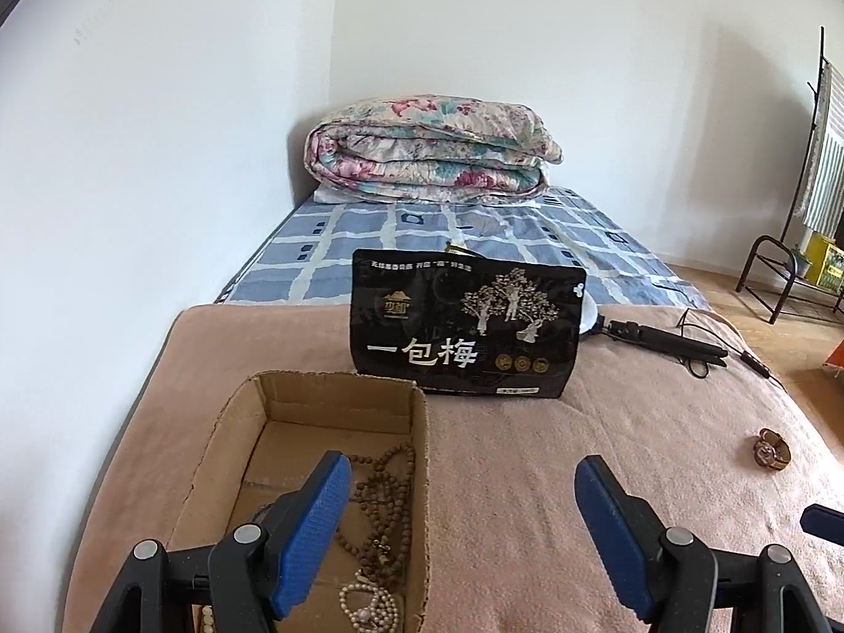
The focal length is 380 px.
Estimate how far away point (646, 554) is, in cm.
6.7
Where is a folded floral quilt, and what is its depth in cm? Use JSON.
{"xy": [429, 149], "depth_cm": 94.9}
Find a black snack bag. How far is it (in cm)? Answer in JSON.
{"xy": [465, 326], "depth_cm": 38.3}
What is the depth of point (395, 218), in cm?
90.1
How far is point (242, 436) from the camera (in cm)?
30.0
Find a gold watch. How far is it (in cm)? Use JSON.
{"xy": [771, 448], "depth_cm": 34.3}
